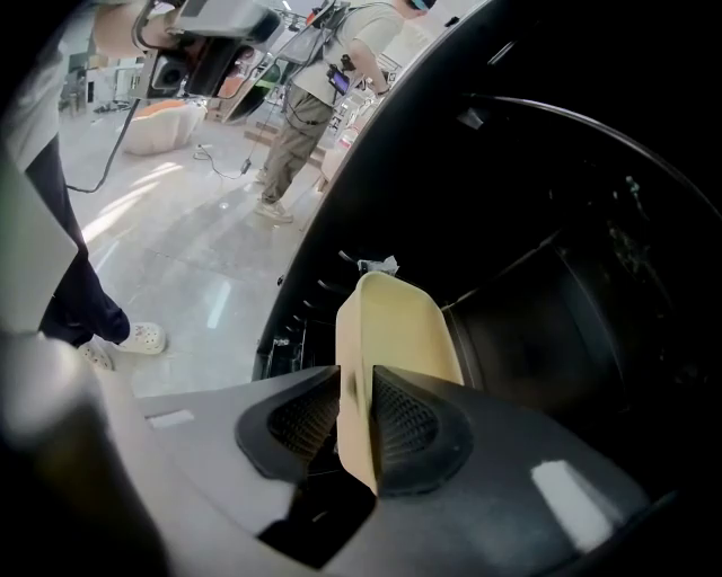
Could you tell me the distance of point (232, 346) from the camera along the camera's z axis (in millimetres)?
559

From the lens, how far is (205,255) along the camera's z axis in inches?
26.17

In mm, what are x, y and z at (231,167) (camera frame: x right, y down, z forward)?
(-1086, -991, 1075)

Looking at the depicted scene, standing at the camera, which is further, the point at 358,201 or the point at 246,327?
the point at 246,327

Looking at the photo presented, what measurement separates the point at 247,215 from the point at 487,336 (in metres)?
1.264

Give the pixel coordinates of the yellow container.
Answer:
(397,328)

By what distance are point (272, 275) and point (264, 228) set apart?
354mm

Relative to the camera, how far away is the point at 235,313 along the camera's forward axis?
2.059ft

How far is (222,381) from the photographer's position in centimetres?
47.3

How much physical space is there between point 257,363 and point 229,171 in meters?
1.477

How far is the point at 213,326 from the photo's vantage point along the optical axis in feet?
1.813

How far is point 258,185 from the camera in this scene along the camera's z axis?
44.23 inches

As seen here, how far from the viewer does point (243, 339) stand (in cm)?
59.5

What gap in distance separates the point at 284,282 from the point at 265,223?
3.135 ft

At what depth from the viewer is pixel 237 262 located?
2.454 ft

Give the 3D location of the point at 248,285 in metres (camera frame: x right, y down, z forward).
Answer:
(-0.525, 0.009, 0.725)

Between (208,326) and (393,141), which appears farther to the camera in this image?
(208,326)

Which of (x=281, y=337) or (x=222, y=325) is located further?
(x=222, y=325)
